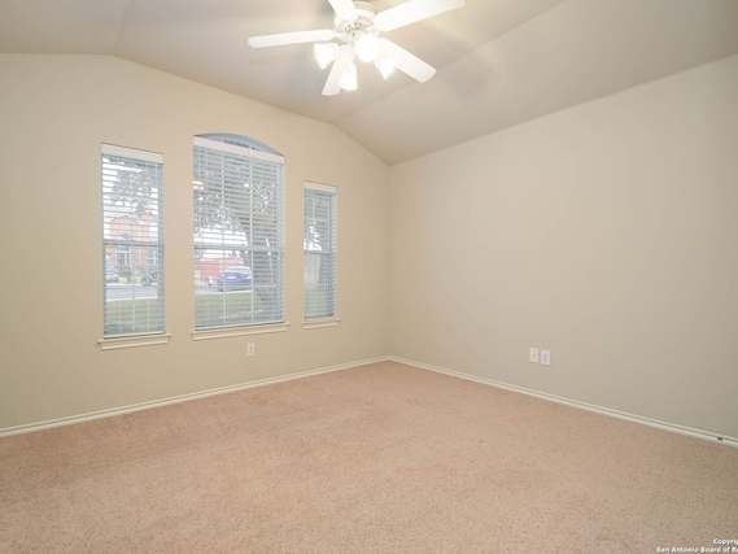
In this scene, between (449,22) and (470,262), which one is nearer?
(449,22)

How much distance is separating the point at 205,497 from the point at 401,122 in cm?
337

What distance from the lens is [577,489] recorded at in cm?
186

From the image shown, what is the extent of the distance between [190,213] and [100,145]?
2.46ft

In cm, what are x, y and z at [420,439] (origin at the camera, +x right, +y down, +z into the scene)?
(32, 102, 241)

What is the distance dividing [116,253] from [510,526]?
3010 millimetres

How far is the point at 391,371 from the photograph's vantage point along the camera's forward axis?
4.04 metres

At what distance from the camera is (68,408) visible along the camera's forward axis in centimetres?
255

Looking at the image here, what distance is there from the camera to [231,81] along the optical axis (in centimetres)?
308

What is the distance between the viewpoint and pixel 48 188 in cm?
246

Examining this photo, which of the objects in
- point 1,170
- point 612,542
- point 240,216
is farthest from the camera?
point 240,216

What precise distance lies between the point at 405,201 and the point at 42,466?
3.77m

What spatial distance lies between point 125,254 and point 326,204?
1982 millimetres

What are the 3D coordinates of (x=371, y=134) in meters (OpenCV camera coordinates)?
(0.02, -1.52, 4.02)

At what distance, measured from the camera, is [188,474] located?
1952 mm

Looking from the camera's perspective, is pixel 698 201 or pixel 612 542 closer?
pixel 612 542

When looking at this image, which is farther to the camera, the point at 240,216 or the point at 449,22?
the point at 240,216

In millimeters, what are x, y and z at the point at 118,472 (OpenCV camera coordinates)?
(-1329, 1037, 1947)

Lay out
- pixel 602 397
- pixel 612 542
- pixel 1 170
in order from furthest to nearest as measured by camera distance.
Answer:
pixel 602 397
pixel 1 170
pixel 612 542

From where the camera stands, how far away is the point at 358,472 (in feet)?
6.54

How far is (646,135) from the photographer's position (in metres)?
2.64

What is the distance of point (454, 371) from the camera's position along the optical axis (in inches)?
153

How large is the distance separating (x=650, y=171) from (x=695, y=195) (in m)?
0.30
